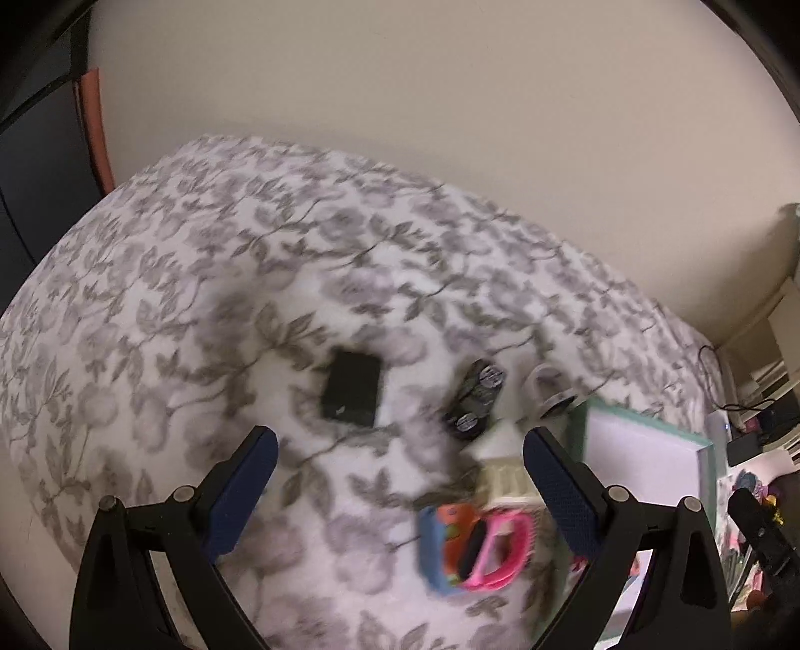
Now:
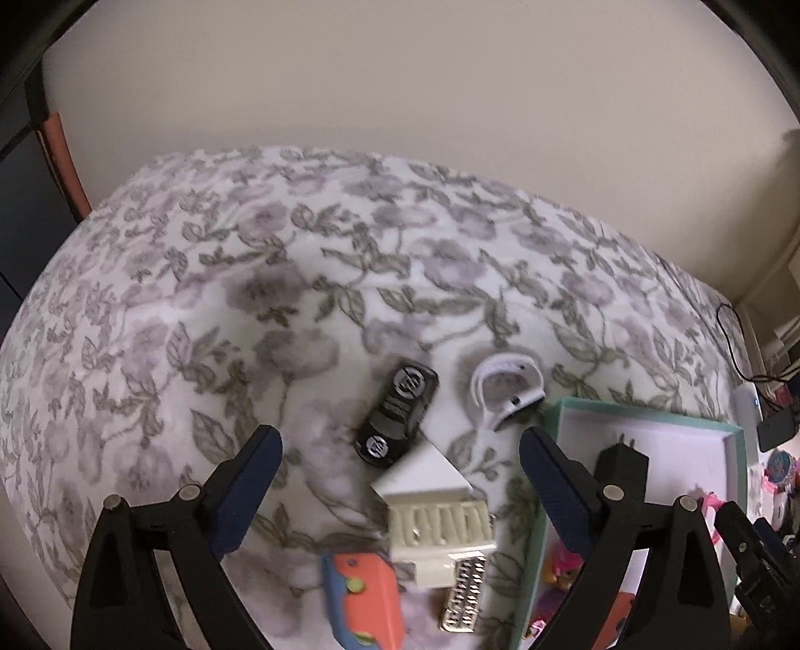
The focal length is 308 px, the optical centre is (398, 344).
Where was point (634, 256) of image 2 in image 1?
[636, 299]
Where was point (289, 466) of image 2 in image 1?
[389, 438]
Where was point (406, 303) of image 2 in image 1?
[476, 317]
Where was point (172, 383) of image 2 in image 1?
[264, 359]
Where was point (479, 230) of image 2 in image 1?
[523, 264]
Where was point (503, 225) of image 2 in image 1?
[541, 262]
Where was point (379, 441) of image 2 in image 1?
[470, 419]
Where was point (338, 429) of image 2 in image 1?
[429, 409]
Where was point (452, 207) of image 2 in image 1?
[502, 241]
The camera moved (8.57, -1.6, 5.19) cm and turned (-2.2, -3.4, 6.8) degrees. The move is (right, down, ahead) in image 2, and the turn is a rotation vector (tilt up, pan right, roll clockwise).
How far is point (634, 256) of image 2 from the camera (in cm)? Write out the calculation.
Match in image 1: (636, 299)
Lens distortion: too large to triangulate
Depth ≈ 31.7 cm
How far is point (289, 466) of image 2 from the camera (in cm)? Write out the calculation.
Match in image 1: (389, 438)
Lens distortion: too large to triangulate
Depth ≈ 17.8 cm
